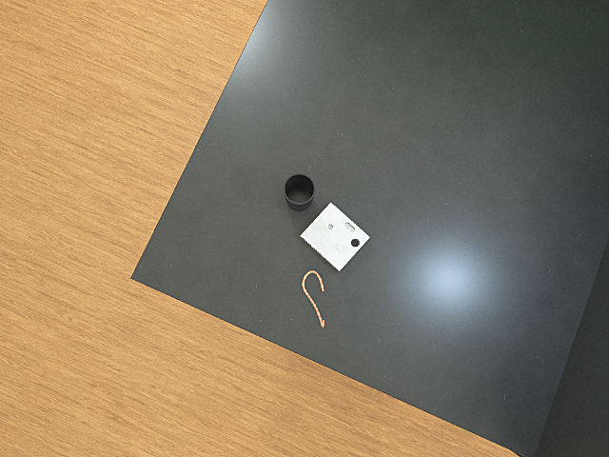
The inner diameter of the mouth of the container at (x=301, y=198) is 5.7 centimeters.
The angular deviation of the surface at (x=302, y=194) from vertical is 89°.
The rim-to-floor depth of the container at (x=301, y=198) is 9.0 centimeters.
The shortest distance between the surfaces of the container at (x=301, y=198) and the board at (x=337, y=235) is 2.7 centimeters.
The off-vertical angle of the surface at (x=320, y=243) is 89°.
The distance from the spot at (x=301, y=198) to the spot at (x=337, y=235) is 11.3 centimeters.
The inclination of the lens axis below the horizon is 82°.
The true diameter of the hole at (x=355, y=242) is 1.9 centimeters.
